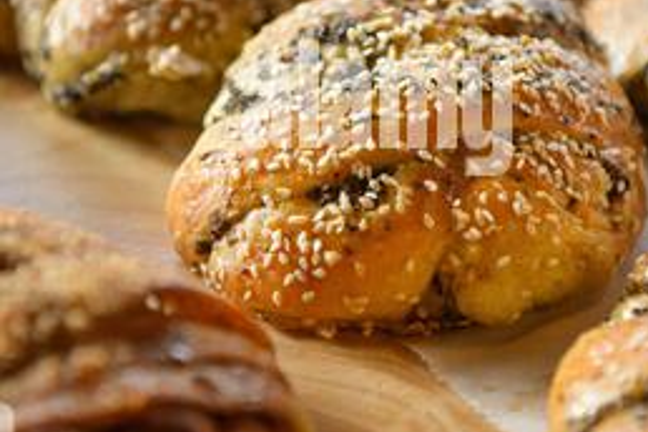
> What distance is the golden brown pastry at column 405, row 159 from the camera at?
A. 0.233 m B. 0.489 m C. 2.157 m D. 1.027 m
B
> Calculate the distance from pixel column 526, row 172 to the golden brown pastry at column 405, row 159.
0.024 m
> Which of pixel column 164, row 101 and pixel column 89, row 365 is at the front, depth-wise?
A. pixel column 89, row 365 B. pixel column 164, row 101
A
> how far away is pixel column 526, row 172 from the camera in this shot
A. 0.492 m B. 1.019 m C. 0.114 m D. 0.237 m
A
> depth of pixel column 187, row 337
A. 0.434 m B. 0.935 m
A
